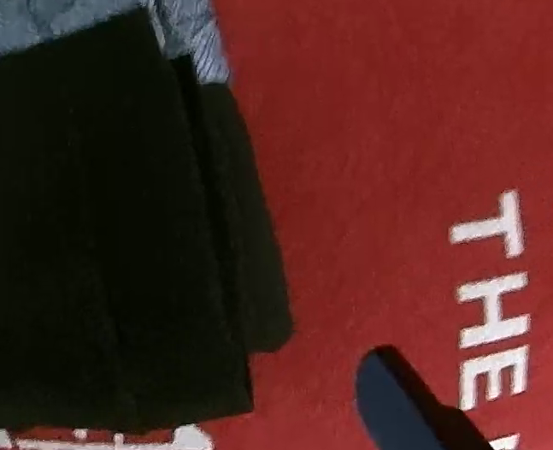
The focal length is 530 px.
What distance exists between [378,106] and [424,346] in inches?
4.50

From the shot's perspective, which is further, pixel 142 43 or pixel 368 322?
pixel 368 322

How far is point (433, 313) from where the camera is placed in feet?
0.80

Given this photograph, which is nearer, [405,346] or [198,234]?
[198,234]

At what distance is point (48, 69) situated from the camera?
0.17m

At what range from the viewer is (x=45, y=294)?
172 mm

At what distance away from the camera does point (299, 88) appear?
0.795 ft

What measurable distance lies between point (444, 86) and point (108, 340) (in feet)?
0.62

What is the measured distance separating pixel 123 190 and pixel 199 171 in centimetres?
2.7

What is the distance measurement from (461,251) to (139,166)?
0.16 meters

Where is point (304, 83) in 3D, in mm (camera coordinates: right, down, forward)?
(15, -65, 243)

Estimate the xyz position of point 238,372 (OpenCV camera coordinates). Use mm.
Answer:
(-12, 51, 178)

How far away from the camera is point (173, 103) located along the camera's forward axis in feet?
0.57

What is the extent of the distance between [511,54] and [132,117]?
196 millimetres

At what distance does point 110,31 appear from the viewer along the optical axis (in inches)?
6.60

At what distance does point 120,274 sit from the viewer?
172 millimetres

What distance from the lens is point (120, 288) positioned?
0.17 meters

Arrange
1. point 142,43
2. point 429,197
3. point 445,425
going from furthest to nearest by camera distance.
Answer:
point 429,197 > point 142,43 > point 445,425

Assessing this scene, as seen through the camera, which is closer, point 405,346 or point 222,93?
point 222,93

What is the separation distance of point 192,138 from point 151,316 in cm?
6.4

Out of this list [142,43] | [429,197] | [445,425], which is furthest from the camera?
[429,197]

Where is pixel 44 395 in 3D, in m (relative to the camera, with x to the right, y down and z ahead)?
(-0.081, 0.064, 0.171)

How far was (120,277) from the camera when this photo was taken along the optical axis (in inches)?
6.79
